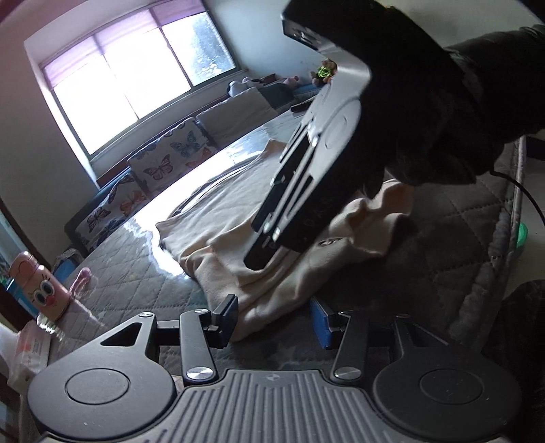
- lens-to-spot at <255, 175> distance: 41.7 cm.
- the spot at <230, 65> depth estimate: 257.4 cm.
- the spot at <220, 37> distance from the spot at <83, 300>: 327.8 cm.
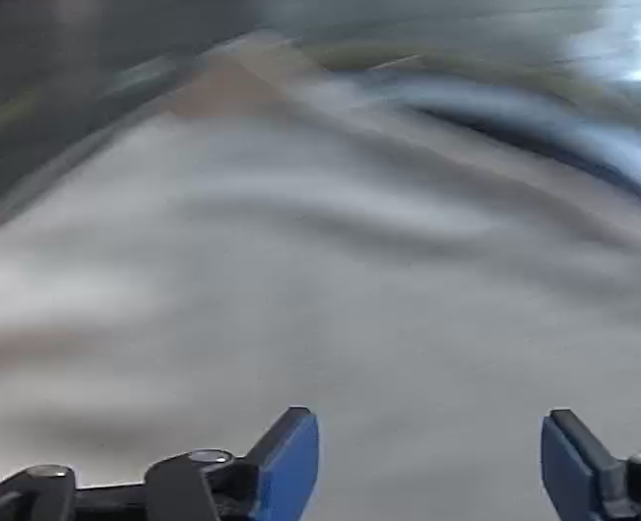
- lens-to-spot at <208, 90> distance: 27.1 cm.
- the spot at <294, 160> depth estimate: 24.4 cm.
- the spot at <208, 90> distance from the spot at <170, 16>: 8.0 cm.
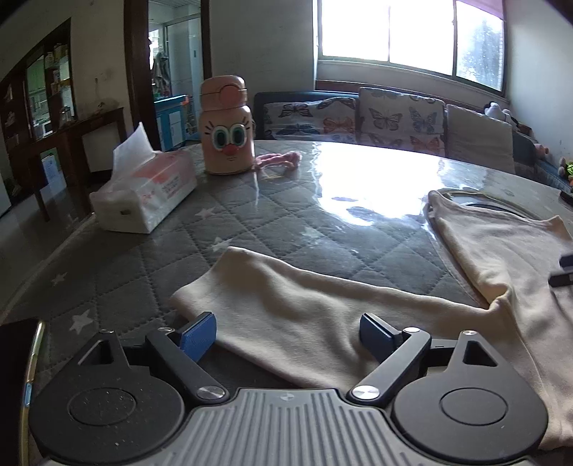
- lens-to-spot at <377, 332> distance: 11.7 cm.
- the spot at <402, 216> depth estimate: 28.6 cm.
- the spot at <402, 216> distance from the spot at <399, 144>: 152.4 cm.
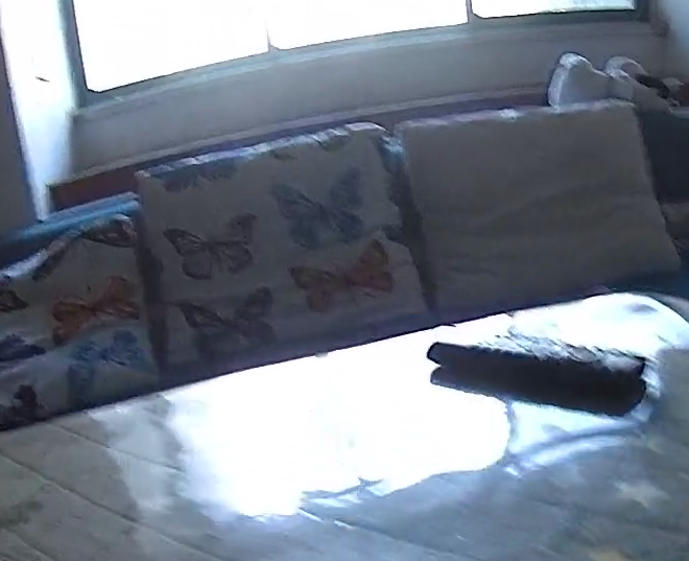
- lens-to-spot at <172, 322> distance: 179.3 cm.
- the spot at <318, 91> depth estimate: 260.8 cm.
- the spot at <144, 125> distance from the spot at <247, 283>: 107.0 cm.
